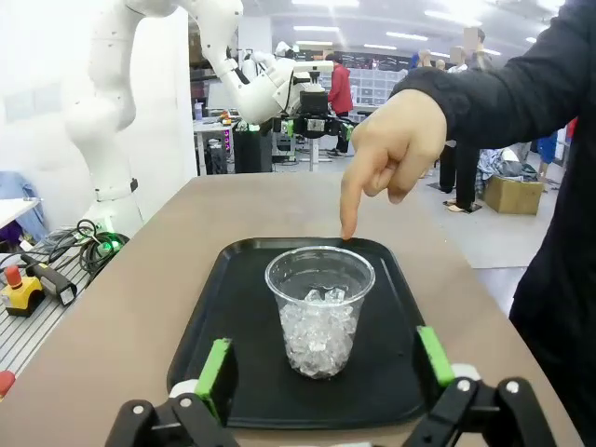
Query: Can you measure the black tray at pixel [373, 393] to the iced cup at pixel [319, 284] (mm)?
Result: 117 mm
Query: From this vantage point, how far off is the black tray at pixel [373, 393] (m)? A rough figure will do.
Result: 0.28 m
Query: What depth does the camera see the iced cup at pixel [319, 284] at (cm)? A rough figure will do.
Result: 31 cm
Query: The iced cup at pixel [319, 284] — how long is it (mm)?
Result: 117 mm
